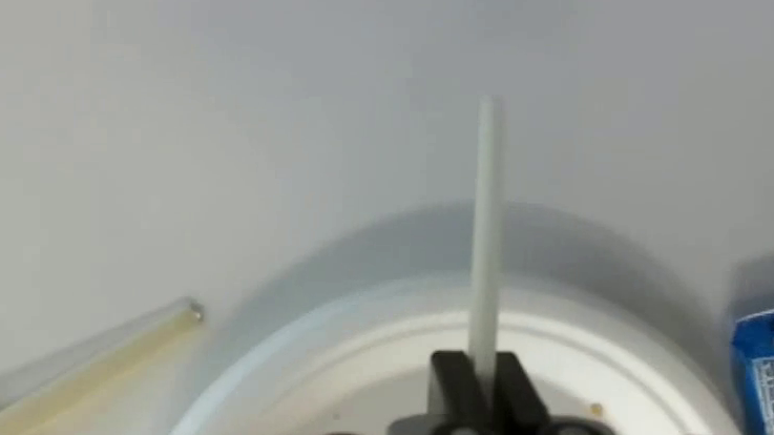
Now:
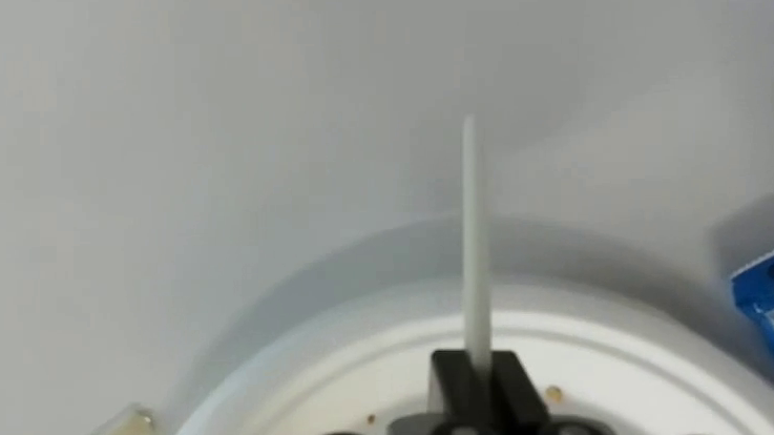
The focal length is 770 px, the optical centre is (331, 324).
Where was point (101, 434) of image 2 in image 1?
[153, 318]
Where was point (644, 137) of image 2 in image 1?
[715, 160]
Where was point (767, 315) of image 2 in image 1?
[753, 362]
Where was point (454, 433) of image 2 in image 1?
on the gripper
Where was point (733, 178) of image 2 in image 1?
out of view
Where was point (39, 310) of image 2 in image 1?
[115, 186]
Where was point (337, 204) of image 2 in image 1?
[419, 152]
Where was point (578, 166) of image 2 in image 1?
[646, 174]
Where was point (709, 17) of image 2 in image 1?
out of view
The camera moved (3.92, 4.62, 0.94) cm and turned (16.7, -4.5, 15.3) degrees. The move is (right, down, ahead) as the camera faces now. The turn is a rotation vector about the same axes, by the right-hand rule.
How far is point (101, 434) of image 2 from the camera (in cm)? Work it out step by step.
In image 1: (153, 318)
Lens distortion: small
With the camera's turn undone = (153, 318) rotated by (-16.7, 4.5, -15.3) degrees = (244, 586)
Parallax in y = 586 - 434 = 152 px
Pixels from centre = 586 - 324 = 262 px
Depth = (focal length * move down - pixels from centre * move ahead) / parallax = (770 * 4.62 - 262 * 0.94) / 152 = (3557.4 - 246.28) / 152 = 3311.12 / 152 = 21.8 cm
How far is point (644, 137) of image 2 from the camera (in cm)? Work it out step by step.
In image 1: (715, 160)
Lens distortion: small
With the camera's turn undone = (715, 160) rotated by (-16.7, 4.5, -15.3) degrees = (749, 279)
Parallax in y = 279 - 137 = 142 px
Pixels from centre = 279 - 324 = -45 px
Depth = (focal length * move down - pixels from centre * move ahead) / parallax = (770 * 4.62 - (-45) * 0.94) / 142 = (3557.4 - (-42.3)) / 142 = 3599.7 / 142 = 25.3 cm
